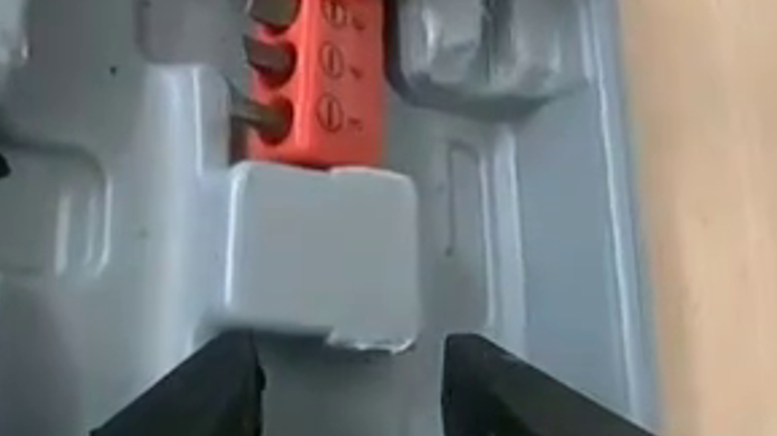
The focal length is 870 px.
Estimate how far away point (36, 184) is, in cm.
11.1
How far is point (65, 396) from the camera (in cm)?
10.6
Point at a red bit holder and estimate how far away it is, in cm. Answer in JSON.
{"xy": [323, 20], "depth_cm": 12.3}
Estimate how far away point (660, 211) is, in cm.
16.5
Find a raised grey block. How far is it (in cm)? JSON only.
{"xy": [321, 248], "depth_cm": 11.3}
